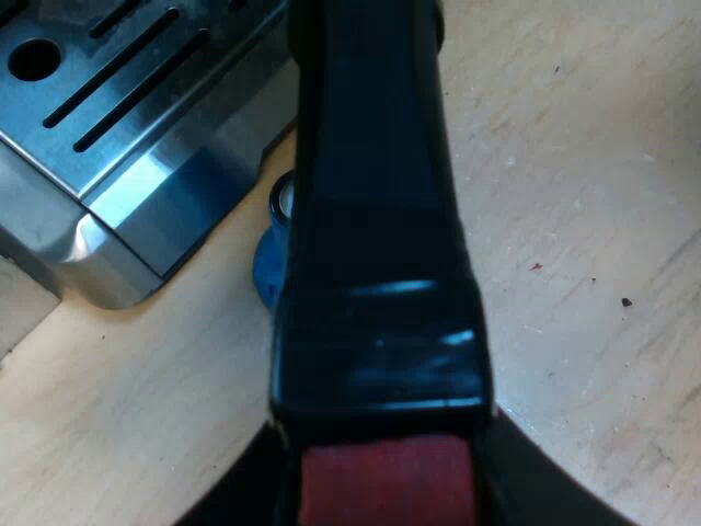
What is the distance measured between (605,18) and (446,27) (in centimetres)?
7.8

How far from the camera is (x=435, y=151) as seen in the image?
0.294 ft

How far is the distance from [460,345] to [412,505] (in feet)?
0.06

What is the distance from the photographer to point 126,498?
9.80 inches

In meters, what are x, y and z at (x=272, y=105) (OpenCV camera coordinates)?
(-0.034, -0.069, 0.262)

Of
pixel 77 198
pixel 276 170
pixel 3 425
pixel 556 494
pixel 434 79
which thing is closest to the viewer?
pixel 556 494

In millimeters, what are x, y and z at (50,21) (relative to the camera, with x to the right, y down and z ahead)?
(-117, -98, 253)

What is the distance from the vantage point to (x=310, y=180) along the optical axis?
0.09m

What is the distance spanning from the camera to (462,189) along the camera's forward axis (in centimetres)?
29.4

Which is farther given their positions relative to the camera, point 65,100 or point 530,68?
point 530,68

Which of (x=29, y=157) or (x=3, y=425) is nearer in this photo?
(x=29, y=157)

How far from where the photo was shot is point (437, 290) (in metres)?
0.08

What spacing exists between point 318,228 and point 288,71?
0.633ft

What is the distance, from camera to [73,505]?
9.75 inches

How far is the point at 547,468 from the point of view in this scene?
0.242 feet

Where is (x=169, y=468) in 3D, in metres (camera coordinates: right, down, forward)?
(-0.072, 0.071, 0.253)

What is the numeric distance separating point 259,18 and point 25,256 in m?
0.12

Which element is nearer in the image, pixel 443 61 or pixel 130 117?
pixel 130 117

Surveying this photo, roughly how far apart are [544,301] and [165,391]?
0.517 feet

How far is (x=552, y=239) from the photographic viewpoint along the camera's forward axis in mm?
286

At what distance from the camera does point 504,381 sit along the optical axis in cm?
26.5

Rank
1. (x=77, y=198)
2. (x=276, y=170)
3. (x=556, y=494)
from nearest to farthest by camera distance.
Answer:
(x=556, y=494) < (x=77, y=198) < (x=276, y=170)

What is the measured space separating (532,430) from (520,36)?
18.7 cm
